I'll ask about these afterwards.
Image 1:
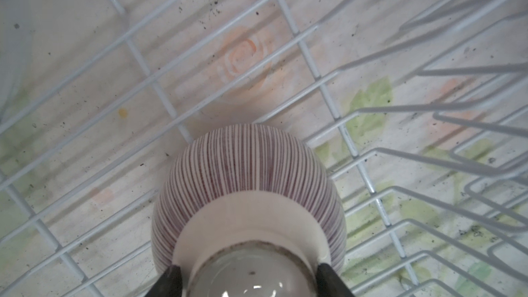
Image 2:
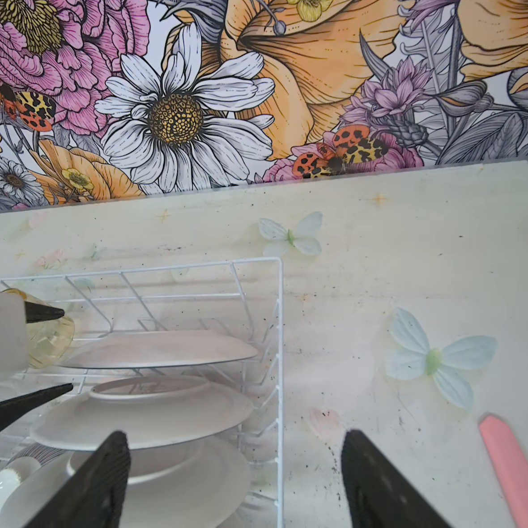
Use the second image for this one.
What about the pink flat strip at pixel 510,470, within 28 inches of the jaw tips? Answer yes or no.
yes
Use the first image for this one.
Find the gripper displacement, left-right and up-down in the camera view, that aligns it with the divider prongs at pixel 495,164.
right by 7 inches, up by 0 inches
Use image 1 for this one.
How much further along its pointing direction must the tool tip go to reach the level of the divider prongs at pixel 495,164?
3 inches
